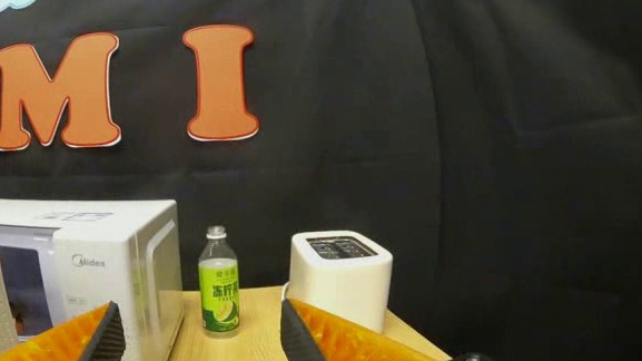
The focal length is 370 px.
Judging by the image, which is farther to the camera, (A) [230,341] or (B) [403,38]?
(B) [403,38]

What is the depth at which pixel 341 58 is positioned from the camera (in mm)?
817

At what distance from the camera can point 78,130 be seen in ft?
2.13

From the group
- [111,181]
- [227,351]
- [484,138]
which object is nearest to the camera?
[227,351]

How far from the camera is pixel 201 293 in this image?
49.7 cm

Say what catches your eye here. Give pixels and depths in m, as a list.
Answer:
- green bottle [216, 284]: 0.489 m
- white toaster [338, 277]: 0.437 m
- microwave [88, 273]: 0.266 m

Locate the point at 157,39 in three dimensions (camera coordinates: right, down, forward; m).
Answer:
(-0.356, -0.369, 0.686)

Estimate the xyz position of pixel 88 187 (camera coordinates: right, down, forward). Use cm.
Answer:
(-51.7, 2.8, 67.3)

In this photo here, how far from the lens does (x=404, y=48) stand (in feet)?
2.83

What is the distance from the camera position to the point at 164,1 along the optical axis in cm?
68.3

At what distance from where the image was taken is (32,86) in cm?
60.1

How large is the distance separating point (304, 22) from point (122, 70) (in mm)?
458

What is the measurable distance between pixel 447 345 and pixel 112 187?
0.97 metres

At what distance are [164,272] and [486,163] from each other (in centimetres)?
70.9

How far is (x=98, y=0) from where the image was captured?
637 mm

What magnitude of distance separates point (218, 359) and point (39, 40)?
89.0 centimetres

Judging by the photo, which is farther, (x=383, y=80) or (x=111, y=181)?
(x=383, y=80)

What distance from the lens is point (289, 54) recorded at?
0.78 m
